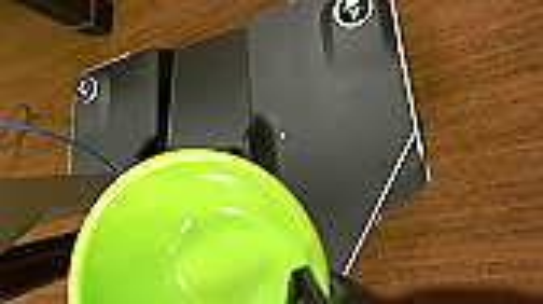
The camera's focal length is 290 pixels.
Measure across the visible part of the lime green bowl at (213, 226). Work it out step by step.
True size ≈ 11.3 cm
Opposite edges: (82, 226), (315, 226)
Apparent size = 315 − 82 = 233 px
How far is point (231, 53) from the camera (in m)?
0.551
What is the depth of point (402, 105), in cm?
39.0
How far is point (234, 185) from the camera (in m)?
0.157
